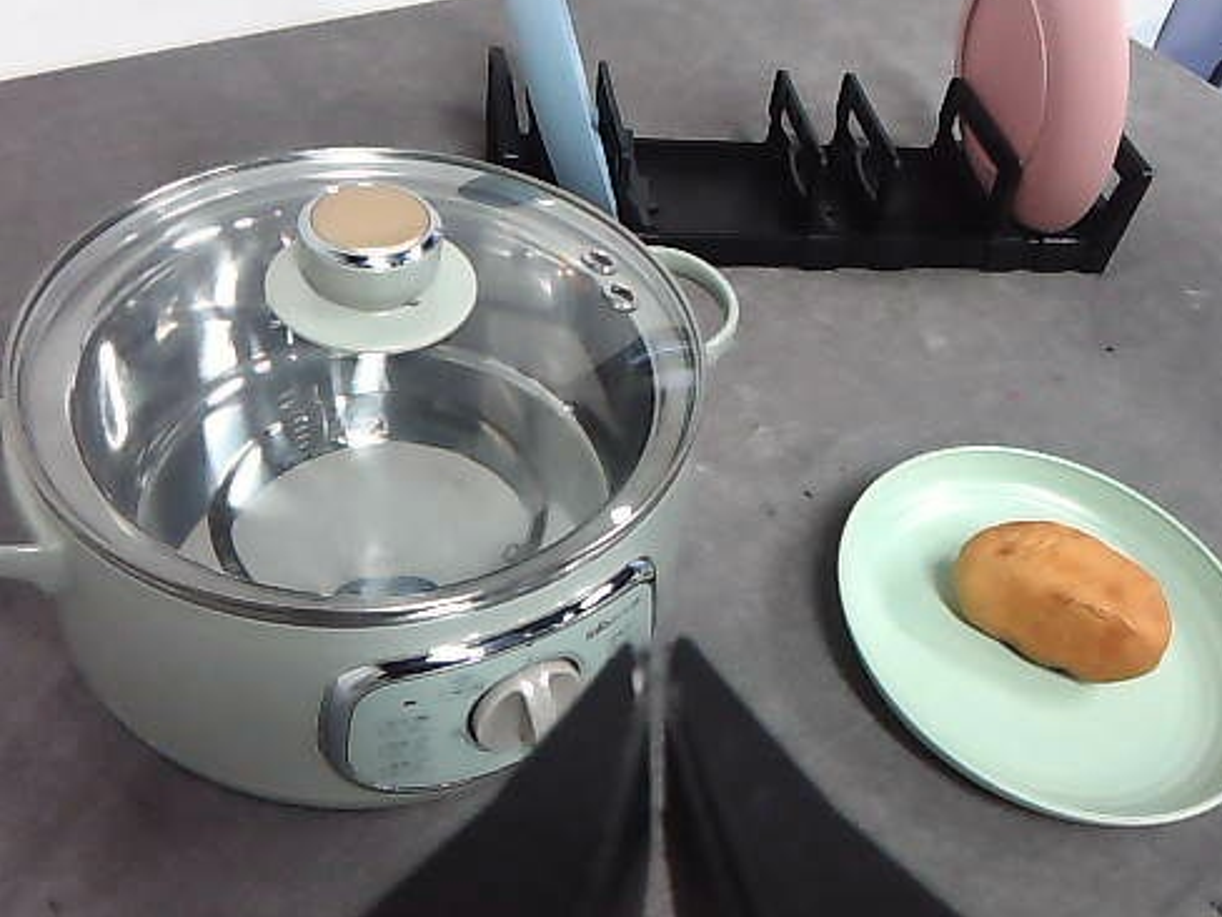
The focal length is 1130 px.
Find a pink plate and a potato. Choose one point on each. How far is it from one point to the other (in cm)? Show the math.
Pink plate: at (1047, 63), depth ~ 64.8 cm
Potato: at (1062, 597), depth ~ 50.0 cm
Offset in the image plane ~ 28.0 cm
Depth offset = 64.8 - 50.0 = 14.8 cm
Straight-line distance = sqrt(offset in the image plane**2 + depth offset**2) = sqrt(28.0**2 + 14.8**2) = 31.7 cm
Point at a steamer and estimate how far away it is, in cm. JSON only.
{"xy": [214, 625], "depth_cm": 34.1}
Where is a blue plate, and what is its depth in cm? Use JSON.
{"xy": [544, 36], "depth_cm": 56.5}
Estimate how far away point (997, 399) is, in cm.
65.9
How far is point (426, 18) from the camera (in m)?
0.880
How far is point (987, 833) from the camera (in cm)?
46.7
